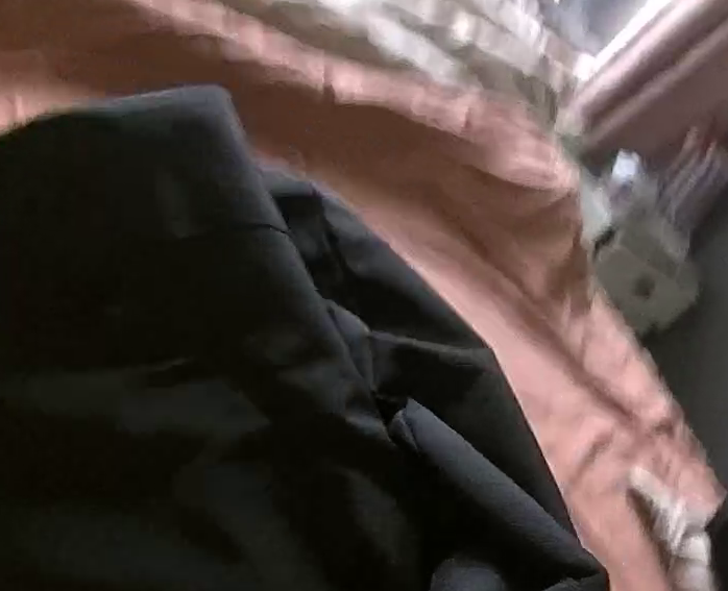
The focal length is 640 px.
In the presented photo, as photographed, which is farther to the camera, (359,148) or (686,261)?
(686,261)

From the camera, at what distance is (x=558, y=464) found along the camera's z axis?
52.6cm

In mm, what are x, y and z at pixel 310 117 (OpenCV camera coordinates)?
(-67, -204, 707)

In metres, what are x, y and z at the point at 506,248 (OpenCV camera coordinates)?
(0.170, -0.060, 0.771)

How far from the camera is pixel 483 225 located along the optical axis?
0.77 m

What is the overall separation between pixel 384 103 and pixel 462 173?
0.429 feet

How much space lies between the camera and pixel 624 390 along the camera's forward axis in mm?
712

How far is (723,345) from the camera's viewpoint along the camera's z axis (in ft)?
5.03

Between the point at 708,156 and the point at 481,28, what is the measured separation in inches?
36.04

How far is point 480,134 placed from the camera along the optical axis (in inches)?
32.58

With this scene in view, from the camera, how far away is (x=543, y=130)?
1.00m

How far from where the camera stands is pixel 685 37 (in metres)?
1.45

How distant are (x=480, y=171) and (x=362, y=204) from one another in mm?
181

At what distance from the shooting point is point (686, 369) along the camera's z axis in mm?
1600

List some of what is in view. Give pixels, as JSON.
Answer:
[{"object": "black garment", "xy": [111, 409]}]

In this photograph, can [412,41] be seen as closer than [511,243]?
No

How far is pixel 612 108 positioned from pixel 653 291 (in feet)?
1.69

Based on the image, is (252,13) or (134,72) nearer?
(134,72)
